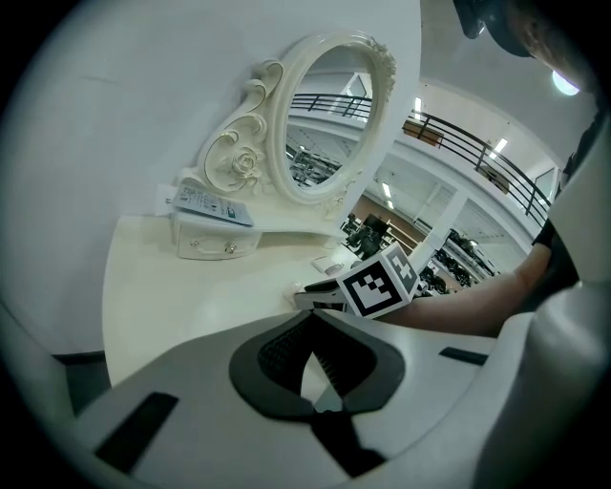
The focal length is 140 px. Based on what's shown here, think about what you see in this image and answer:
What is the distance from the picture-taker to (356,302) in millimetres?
162

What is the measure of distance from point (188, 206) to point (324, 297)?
260 millimetres

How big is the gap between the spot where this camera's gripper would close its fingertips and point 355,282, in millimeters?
73

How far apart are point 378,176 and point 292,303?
4606 mm

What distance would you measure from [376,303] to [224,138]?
38.0 cm

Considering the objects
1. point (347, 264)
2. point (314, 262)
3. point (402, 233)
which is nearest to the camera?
point (314, 262)

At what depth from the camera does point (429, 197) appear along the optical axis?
112.86 inches

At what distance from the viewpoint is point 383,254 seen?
0.148 meters

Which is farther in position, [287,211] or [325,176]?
[325,176]

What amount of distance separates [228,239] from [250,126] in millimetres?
245

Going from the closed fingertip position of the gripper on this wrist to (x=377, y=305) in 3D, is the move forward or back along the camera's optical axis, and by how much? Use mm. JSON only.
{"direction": "forward", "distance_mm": 37}

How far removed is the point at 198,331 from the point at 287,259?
0.993ft

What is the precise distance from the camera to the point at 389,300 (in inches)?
5.51

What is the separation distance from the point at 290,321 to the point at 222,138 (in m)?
0.335

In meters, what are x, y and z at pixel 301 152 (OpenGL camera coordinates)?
(-0.162, 2.746, -3.993)

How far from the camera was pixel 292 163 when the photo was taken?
409.9cm

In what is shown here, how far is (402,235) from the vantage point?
13.354ft

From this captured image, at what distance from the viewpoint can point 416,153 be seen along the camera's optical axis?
199.7 cm

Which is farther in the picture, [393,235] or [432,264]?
[393,235]

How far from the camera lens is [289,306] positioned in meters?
0.273

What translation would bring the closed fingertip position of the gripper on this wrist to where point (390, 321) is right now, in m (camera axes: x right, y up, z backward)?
(0.096, -0.044, -0.040)

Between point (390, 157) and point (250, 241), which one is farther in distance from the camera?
point (390, 157)

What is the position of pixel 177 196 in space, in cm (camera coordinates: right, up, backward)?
(-22.0, 7.8, -19.1)

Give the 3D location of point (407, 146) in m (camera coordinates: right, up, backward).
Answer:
(1.875, 1.783, -2.076)

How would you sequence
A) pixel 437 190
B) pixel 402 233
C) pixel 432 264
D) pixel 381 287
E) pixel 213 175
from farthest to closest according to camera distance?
1. pixel 402 233
2. pixel 437 190
3. pixel 432 264
4. pixel 213 175
5. pixel 381 287

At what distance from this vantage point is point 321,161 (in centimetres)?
370.0

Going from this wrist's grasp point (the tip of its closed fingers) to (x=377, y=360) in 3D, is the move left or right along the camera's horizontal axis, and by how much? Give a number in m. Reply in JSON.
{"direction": "right", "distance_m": 0.023}
